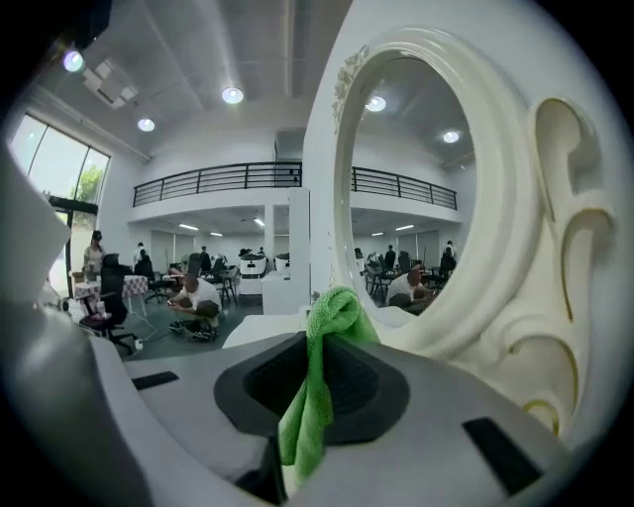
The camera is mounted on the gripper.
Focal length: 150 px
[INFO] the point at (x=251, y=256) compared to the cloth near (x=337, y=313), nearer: The cloth near (x=337, y=313)
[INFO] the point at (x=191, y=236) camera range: 4.2m
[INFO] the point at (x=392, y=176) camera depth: 3.6m
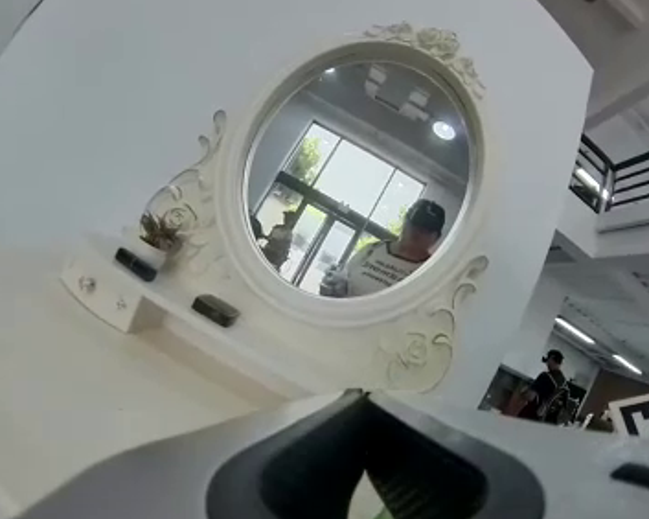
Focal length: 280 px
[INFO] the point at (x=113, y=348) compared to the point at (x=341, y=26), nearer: The point at (x=113, y=348)
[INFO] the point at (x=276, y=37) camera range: 0.5m
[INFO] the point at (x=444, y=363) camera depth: 0.5m
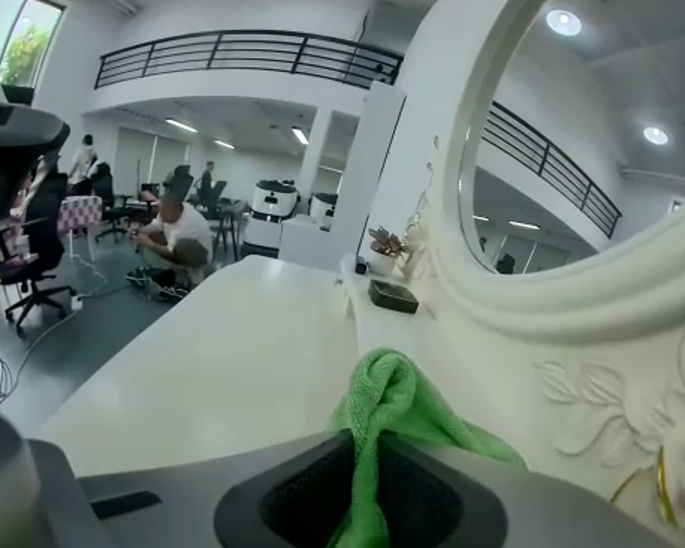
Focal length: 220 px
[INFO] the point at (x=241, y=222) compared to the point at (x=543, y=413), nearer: The point at (x=543, y=413)
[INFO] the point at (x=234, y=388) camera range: 0.2m
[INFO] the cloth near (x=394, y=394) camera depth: 0.1m
